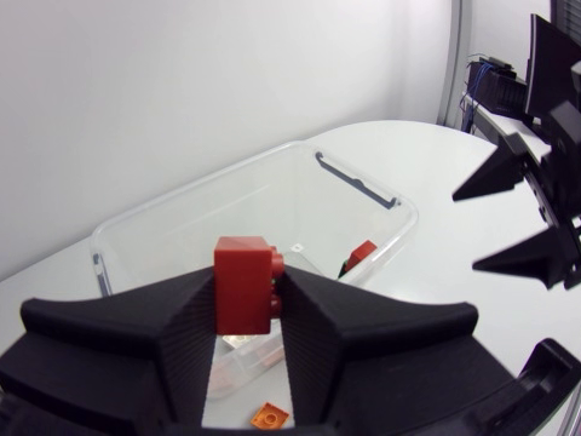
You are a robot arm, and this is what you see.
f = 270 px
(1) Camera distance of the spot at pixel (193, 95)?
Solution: 466 mm
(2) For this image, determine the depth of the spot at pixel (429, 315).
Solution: 44 mm
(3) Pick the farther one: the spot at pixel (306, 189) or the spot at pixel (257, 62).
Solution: the spot at pixel (257, 62)
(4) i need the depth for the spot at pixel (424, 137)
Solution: 750 mm
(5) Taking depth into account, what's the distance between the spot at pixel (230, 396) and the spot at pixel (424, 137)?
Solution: 814 mm
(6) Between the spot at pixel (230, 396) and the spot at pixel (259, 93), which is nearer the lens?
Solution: the spot at pixel (230, 396)
